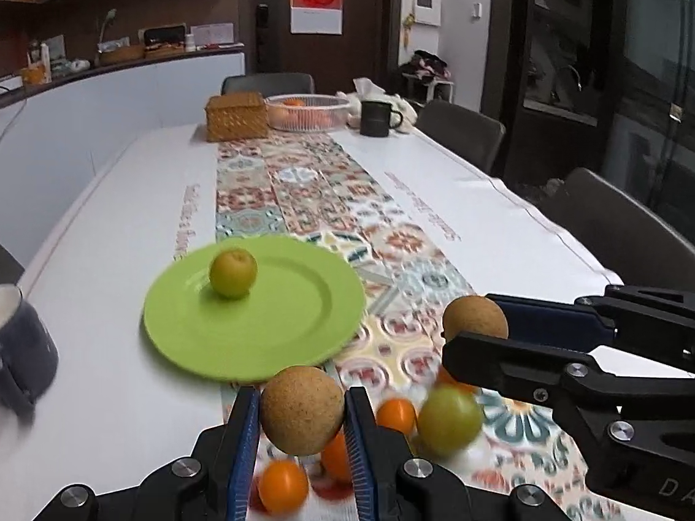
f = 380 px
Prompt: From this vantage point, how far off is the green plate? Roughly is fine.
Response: Its depth is about 37 cm.

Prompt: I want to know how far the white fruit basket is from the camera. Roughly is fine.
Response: Approximately 91 cm.

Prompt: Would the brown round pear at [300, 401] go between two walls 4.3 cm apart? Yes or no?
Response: Yes.

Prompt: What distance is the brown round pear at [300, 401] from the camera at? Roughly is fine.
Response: Maybe 11 cm.

